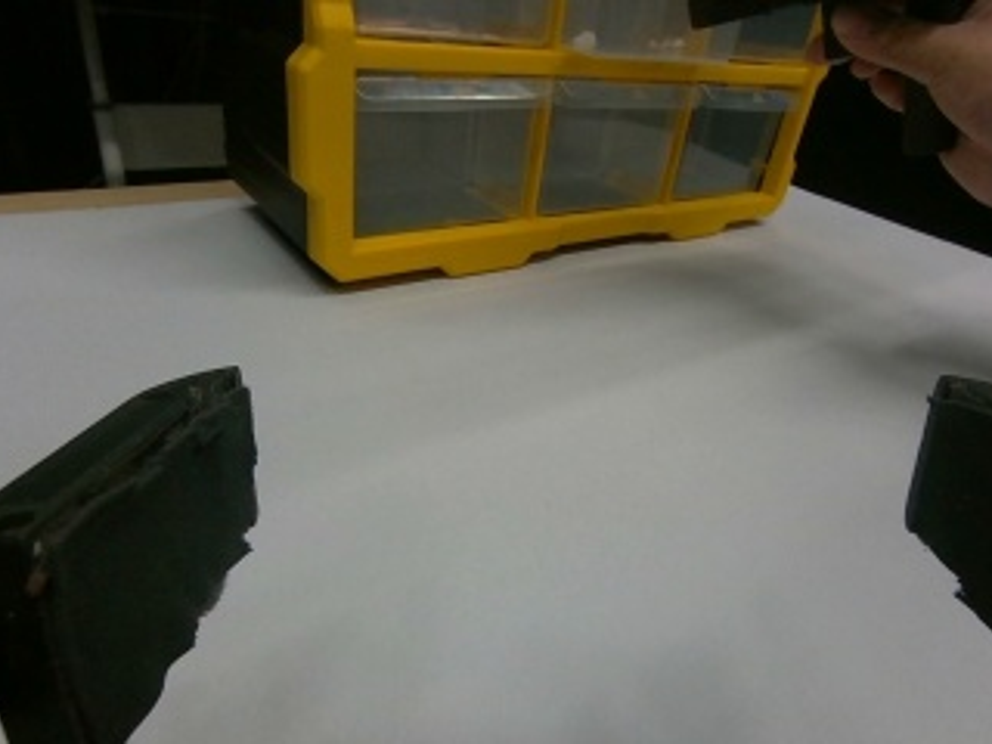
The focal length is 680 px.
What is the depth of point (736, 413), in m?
0.305
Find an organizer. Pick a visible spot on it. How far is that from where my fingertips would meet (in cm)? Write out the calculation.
Where the fingertips would meet: at (575, 416), depth ~ 11.4 cm
Organizer: at (466, 134), depth ~ 35.8 cm
Forward = object depth - fingertip depth = 35.8 - 11.4 = 24.4 cm
Right of the fingertips ~ -3.7 cm
Down from the fingertips ~ -13.4 cm
Distance = sqrt(forward**2 + right**2 + down**2) = sqrt(24.4**2 + (-3.7)**2 + (-13.4)**2) = 28.1 cm
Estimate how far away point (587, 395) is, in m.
0.301
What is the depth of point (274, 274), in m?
0.356
